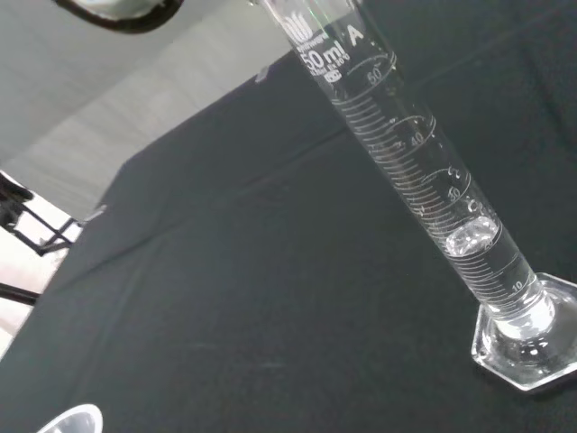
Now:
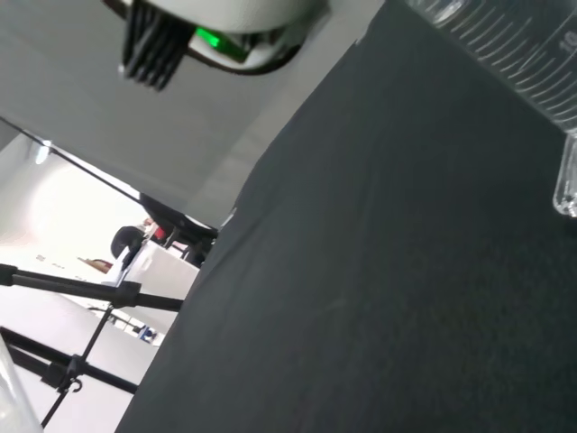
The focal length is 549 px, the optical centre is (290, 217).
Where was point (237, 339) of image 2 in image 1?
[140, 368]
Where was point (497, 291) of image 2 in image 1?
[425, 404]
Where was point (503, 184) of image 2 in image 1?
[426, 314]
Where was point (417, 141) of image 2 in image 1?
[341, 235]
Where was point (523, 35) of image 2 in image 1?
[494, 273]
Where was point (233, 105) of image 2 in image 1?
[90, 75]
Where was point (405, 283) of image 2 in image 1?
[341, 370]
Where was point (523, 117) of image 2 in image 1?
[440, 261]
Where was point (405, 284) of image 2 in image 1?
[341, 371]
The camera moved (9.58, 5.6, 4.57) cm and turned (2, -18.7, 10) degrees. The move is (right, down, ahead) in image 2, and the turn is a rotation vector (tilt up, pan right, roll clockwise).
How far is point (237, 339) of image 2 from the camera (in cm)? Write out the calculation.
Match in image 1: (140, 368)
Lens distortion: small
With the camera's turn undone = (140, 368) rotated by (-2, 18.7, -10) degrees = (351, 393)
Parallax in x = 351 - 237 = 114 px
Pixels from centre = 351 - 290 = 61 px
Depth = (focal length * move right - pixels from centre * move ahead) / parallax = (549 * 9.58 - 61 * 4.57) / 114 = (5259.42 - 278.77) / 114 = 4980.65 / 114 = 43.7 cm
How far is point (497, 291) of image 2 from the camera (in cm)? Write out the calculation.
Match in image 1: (425, 404)
Lens distortion: small
With the camera's turn undone = (425, 404) rotated by (-2, 18.7, -10) degrees = (683, 410)
Parallax in x = 683 - 497 = 186 px
Pixels from centre = 683 - 290 = 393 px
Depth = (focal length * move right - pixels from centre * move ahead) / parallax = (549 * 9.58 - 393 * 4.57) / 186 = (5259.42 - 1796.01) / 186 = 3463.41 / 186 = 18.6 cm
